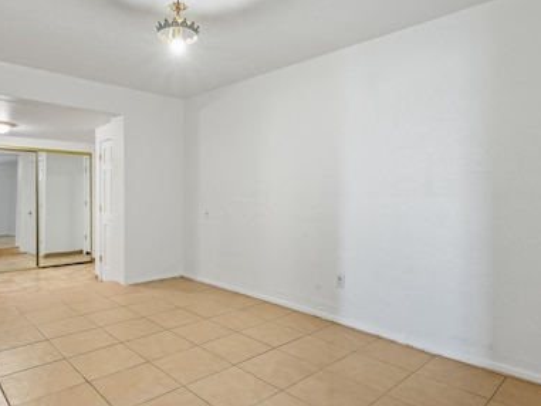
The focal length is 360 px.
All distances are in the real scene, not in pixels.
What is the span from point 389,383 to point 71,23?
3.68 meters

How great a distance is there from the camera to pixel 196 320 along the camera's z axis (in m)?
3.64

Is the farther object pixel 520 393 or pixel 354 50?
pixel 354 50

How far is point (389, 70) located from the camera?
11.1 ft

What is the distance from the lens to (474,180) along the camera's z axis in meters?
3.00

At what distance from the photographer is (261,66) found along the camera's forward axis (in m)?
4.07

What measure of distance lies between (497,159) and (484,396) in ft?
5.25

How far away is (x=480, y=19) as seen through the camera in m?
2.93

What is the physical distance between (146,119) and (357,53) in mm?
2943

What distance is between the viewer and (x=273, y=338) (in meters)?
3.30

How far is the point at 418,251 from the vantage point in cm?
327

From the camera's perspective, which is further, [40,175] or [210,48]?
[40,175]

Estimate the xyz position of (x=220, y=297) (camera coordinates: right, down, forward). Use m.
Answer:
(-0.64, 1.15, 4.47)

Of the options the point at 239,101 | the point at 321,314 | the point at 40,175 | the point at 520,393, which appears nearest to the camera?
the point at 520,393

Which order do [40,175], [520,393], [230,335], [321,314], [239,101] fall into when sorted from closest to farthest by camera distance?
[520,393] < [230,335] < [321,314] < [239,101] < [40,175]

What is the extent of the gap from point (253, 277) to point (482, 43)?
321cm

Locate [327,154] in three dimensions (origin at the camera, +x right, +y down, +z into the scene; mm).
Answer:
(544, -504, 3799)

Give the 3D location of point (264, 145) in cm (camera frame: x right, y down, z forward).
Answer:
(-10, -69, 436)

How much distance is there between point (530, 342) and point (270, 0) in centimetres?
302

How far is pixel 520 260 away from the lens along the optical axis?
284cm

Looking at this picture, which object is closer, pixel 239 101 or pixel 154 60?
pixel 154 60

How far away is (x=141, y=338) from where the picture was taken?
10.2ft

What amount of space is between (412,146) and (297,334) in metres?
1.93
